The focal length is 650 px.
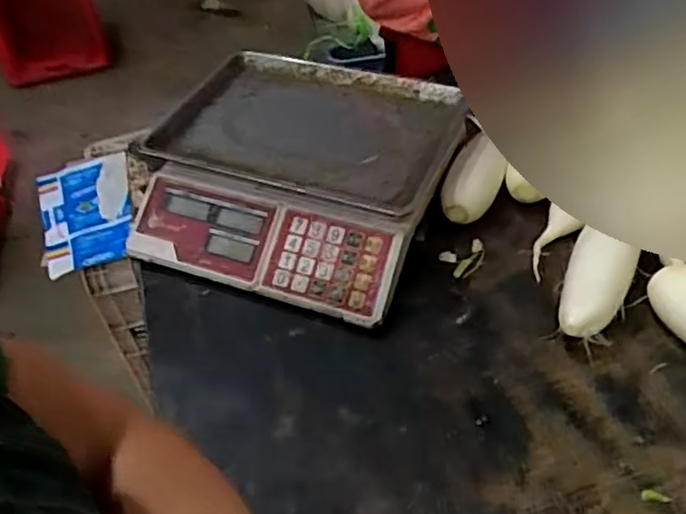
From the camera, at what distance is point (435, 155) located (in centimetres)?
69.6

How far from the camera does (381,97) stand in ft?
2.61

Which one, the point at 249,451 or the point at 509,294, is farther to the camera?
the point at 509,294

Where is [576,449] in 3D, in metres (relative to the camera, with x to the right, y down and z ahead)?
(0.201, 0.165, 0.558)

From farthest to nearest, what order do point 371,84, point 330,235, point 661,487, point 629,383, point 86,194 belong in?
point 86,194
point 371,84
point 330,235
point 629,383
point 661,487

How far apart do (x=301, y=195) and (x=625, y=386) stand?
36.5 centimetres

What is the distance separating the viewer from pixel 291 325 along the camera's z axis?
66.9 cm

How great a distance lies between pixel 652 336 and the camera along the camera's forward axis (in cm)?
63.7

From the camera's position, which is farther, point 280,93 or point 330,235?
point 280,93

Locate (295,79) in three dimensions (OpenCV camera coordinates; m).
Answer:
(-0.060, -0.227, 0.828)

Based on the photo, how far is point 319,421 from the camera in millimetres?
596

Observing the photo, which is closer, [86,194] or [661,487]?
[661,487]

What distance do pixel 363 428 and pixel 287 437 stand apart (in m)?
0.07

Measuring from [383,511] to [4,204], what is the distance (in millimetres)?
1926

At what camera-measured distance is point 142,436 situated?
0.40 meters

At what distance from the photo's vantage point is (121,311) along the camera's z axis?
1.17 meters

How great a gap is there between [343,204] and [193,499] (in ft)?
1.16

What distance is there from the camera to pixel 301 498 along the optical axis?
21.49 inches

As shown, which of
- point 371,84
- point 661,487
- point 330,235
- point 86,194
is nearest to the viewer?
point 661,487

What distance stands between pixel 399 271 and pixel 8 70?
2302 millimetres

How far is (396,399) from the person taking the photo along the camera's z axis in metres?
0.60

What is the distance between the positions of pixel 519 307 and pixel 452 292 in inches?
2.78

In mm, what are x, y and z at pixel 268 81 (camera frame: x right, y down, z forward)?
(-96, -227, 840)
